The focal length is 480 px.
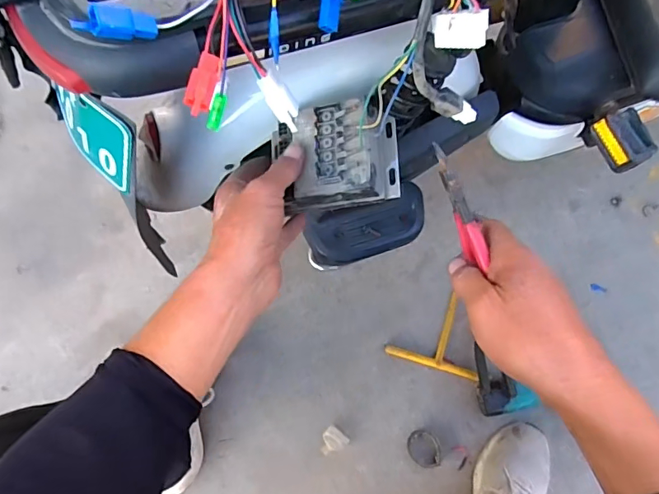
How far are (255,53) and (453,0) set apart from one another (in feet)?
0.419

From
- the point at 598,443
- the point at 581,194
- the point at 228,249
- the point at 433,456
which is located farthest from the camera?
the point at 581,194

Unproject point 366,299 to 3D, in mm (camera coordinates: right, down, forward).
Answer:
(62, 89, 816)

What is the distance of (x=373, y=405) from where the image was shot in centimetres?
76.9

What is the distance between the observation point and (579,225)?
83.4cm

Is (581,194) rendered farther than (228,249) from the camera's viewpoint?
Yes

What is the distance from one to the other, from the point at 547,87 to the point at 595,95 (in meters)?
0.056

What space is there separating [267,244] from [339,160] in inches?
3.84

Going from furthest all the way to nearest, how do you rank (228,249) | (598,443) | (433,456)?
(433,456), (228,249), (598,443)

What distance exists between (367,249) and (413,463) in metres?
0.374

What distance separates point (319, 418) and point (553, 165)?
1.913 ft

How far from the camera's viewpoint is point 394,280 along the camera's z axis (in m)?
0.822

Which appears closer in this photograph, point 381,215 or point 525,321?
point 525,321

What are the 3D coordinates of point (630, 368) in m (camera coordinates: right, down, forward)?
(0.499, 0.201, 0.796)

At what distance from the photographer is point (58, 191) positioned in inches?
32.02

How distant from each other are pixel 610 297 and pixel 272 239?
27.99 inches

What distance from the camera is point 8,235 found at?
33.67 inches

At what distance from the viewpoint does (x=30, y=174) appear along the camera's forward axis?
81.5 cm

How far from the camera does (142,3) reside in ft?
0.873

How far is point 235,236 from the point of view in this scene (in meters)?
0.338

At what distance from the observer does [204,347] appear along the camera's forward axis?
0.313 metres

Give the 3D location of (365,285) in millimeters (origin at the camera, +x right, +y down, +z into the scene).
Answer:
(61, 65, 821)
